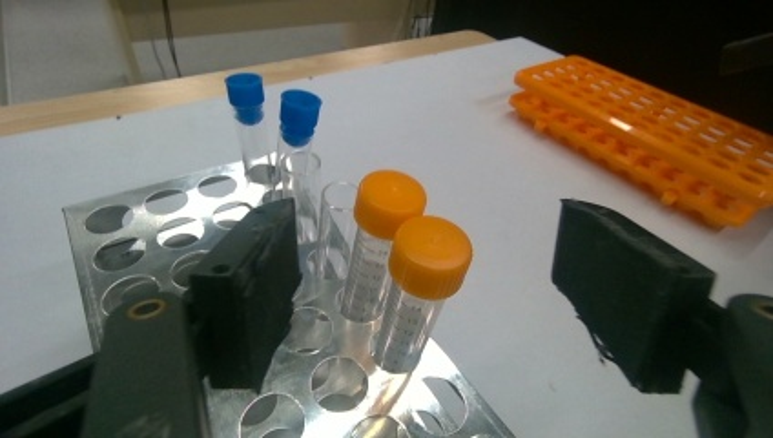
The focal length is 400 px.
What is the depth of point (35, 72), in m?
1.781
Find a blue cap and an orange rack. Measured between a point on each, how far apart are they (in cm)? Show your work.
Blue cap: at (299, 114), depth ≈ 15.5 cm
Orange rack: at (693, 156), depth ≈ 32.2 cm
Gap across the image ≈ 28.7 cm
Depth gap = 32.2 - 15.5 = 16.7 cm
Distance = √(gap across the image² + depth gap²) = √(28.7² + 16.7²) = 33.2 cm
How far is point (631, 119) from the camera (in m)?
0.362
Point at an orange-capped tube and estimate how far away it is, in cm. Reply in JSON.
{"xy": [431, 258], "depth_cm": 9.8}
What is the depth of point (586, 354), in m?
0.233
